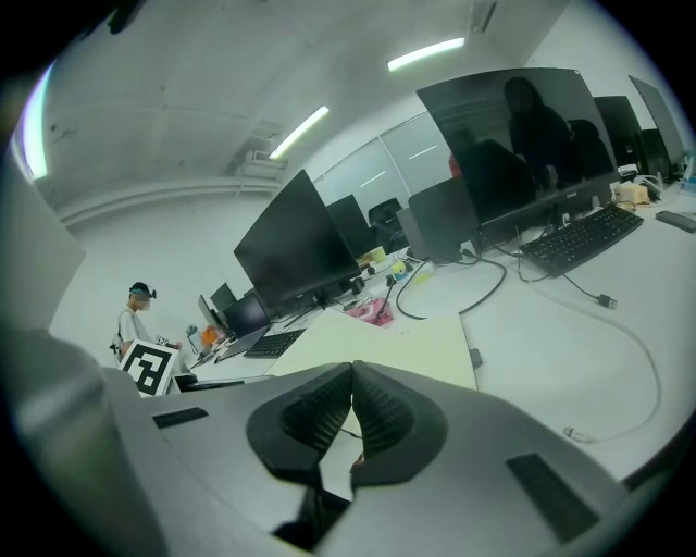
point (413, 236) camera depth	65.2 cm
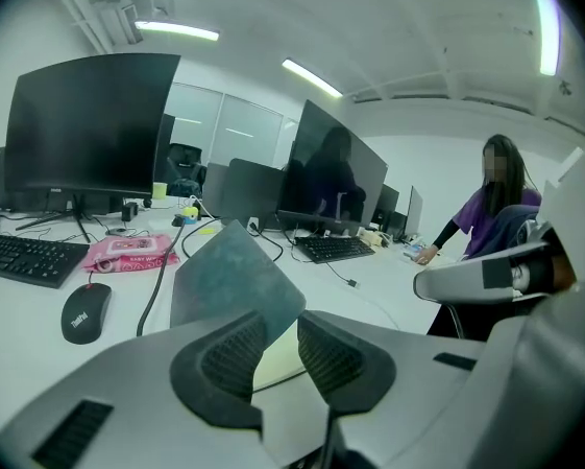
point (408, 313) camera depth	31.3 cm
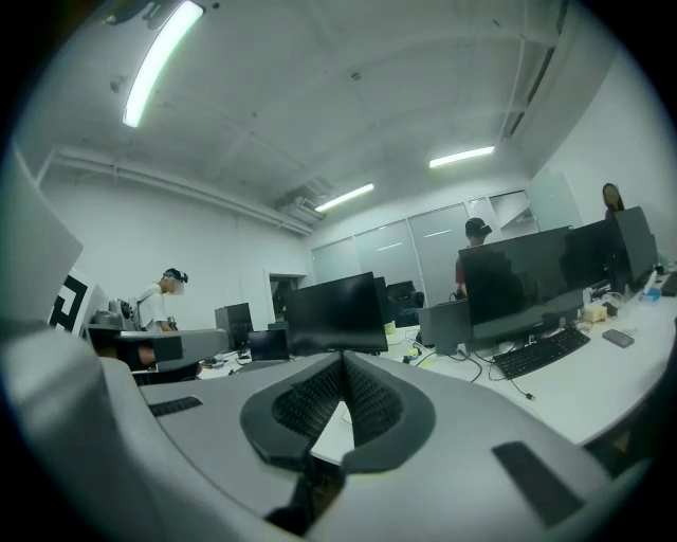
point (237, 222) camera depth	293.4 cm
